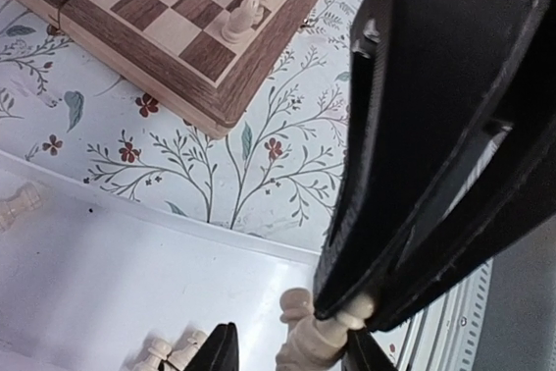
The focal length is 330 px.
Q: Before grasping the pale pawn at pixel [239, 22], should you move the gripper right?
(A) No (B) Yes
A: (A)
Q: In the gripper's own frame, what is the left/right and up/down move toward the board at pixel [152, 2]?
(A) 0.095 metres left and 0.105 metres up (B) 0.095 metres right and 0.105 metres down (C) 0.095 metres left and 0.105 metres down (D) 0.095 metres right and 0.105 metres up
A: (A)
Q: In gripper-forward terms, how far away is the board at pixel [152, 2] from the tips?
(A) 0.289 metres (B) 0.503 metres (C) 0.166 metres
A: (C)
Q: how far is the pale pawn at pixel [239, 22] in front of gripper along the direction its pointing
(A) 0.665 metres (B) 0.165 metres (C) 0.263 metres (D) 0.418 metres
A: (B)
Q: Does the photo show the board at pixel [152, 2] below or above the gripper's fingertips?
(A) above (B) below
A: (A)
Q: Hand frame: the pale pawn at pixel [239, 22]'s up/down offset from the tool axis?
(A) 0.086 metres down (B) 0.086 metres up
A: (B)
